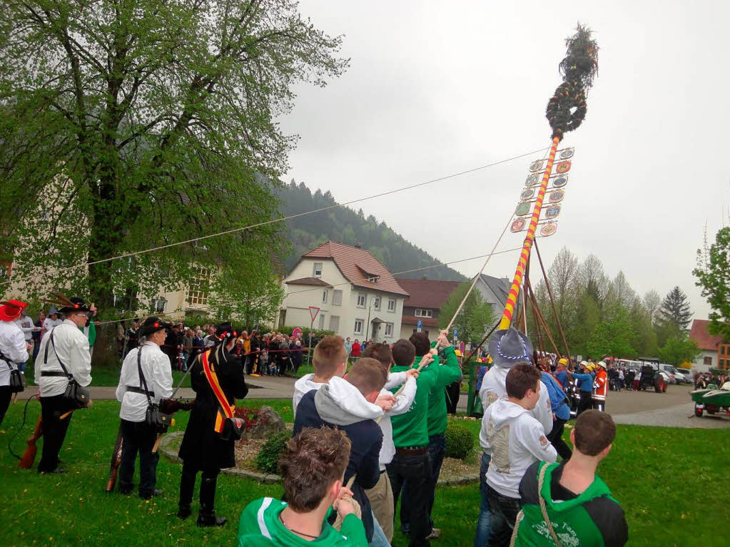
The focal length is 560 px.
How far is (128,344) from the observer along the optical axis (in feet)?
61.1

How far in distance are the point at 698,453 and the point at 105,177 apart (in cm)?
1559

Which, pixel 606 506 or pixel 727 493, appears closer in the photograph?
pixel 606 506

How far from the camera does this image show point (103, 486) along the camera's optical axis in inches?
240

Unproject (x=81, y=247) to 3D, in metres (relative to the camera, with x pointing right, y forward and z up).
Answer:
(-7.73, 15.36, 0.70)

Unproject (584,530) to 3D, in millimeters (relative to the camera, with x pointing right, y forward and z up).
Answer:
(996, 2550, -1168)

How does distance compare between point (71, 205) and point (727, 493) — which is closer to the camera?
point (727, 493)

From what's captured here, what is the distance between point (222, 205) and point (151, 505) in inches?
480

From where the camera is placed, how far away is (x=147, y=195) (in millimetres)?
15590

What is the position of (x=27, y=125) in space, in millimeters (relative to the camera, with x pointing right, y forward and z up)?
(-8562, 14279, 3745)

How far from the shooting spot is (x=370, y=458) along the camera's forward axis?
3.08 metres

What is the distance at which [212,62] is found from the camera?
1622cm

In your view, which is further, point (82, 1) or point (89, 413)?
point (82, 1)

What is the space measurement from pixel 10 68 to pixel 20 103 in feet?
3.49

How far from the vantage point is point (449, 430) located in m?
8.82

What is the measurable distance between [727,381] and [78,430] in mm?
19631

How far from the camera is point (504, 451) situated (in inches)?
153

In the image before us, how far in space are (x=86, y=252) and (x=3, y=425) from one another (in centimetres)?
777

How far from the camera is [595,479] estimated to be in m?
2.68

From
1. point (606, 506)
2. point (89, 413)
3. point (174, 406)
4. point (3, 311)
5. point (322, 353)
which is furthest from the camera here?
point (89, 413)

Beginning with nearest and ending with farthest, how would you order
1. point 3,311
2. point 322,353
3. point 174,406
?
point 322,353
point 174,406
point 3,311

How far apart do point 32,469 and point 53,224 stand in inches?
431

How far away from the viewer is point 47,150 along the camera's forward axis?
15.2 meters
